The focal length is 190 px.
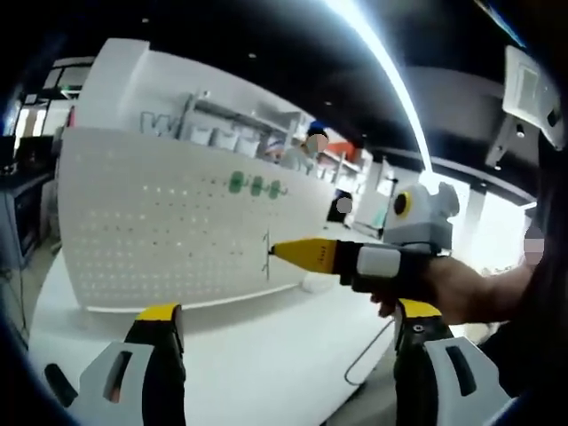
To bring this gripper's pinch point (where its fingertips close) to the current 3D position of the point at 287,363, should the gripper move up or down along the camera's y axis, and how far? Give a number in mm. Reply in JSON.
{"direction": "down", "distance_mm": 254}

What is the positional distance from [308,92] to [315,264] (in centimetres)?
332.7

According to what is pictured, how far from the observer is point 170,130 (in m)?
2.02

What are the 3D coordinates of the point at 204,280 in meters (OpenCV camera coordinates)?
(-0.190, 0.148, 0.389)

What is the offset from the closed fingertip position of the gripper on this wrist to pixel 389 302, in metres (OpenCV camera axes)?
(0.091, 0.024, 0.010)

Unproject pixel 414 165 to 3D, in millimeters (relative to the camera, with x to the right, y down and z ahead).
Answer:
(3935, -1586, 4732)

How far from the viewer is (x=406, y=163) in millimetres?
4825

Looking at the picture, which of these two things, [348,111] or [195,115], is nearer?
[195,115]

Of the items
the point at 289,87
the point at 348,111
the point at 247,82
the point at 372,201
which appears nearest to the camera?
the point at 247,82

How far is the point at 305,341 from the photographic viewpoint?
38.4 centimetres

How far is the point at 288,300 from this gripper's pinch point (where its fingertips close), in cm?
46.7

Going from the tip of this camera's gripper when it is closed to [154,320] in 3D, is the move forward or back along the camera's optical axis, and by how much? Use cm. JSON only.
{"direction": "back", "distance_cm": 5.6}

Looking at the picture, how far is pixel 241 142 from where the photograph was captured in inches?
84.09

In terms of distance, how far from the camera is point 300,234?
1.839 feet

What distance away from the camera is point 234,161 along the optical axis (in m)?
0.35

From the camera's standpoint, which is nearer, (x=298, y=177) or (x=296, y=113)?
(x=298, y=177)

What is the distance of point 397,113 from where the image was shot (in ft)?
8.40

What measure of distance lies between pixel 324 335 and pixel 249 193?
1.316 ft

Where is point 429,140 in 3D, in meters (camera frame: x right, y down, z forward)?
(2.930, -1.558, 2.807)

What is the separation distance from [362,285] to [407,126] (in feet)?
13.23

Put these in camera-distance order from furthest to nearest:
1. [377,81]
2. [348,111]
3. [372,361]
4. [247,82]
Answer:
[348,111]
[247,82]
[377,81]
[372,361]

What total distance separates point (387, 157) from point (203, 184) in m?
5.75

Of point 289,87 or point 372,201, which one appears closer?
point 289,87

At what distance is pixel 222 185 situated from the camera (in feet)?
1.15

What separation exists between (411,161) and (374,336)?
222.82 inches

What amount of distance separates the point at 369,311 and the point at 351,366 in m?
0.28

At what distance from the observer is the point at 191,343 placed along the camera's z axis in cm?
28.1
